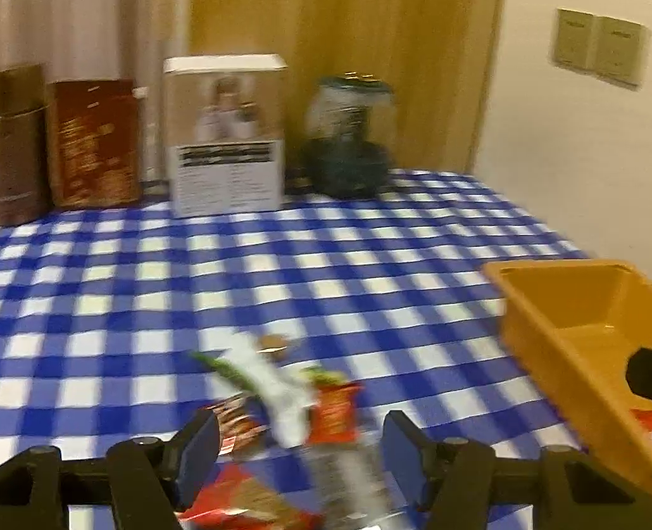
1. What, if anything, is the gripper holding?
The gripper does not appear to be holding anything, as its jaws are open.
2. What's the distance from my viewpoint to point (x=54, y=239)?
46.9 cm.
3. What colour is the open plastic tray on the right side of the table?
Orange-yellow
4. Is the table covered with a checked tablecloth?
Yes, it is.
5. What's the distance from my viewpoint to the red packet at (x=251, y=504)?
Somewhere near 21.1 cm.
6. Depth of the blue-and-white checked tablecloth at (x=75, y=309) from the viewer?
About 36.8 cm.
